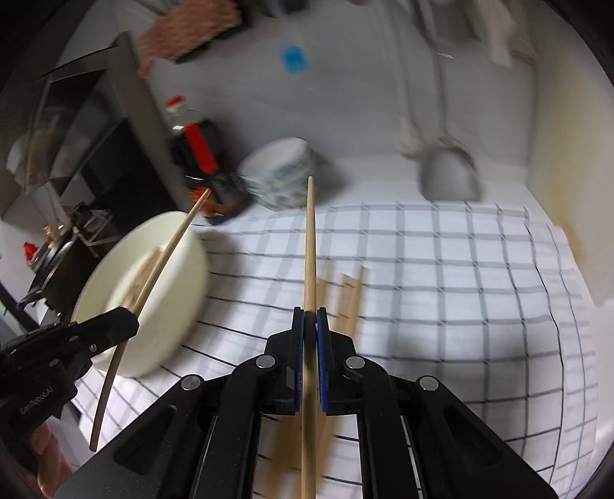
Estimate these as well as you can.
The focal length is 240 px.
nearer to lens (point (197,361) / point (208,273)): Point (197,361).
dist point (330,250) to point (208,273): 186 millimeters.
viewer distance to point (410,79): 250 millimeters.
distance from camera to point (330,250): 297 millimeters.
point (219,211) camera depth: 409 millimeters.
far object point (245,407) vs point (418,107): Point (418,107).
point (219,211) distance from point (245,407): 405 millimeters.
